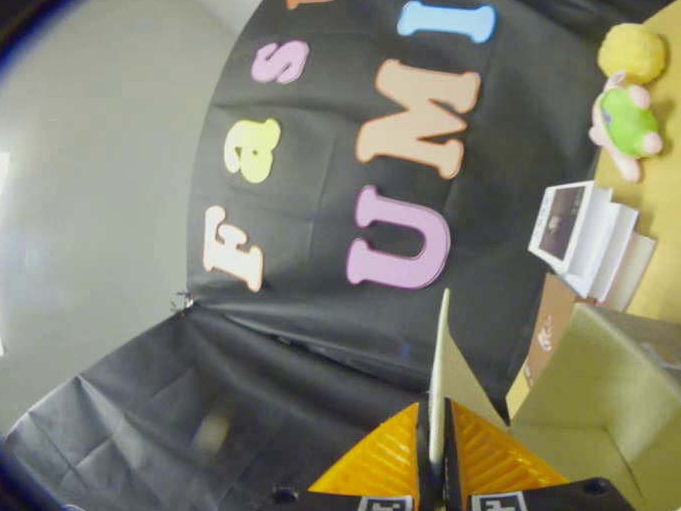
distance from camera to pixel (463, 227): 86 cm.
pixel (520, 333) distance from viewpoint: 86 cm.
measured depth of pixel (559, 419): 29 cm.
pixel (527, 170) observed depth: 75 cm.
depth to pixel (657, 195): 32 cm.
farther item, pixel (178, 134) vs pixel (343, 89): Pixel (178, 134).
range pixel (343, 89) to pixel (463, 227): 60 cm.
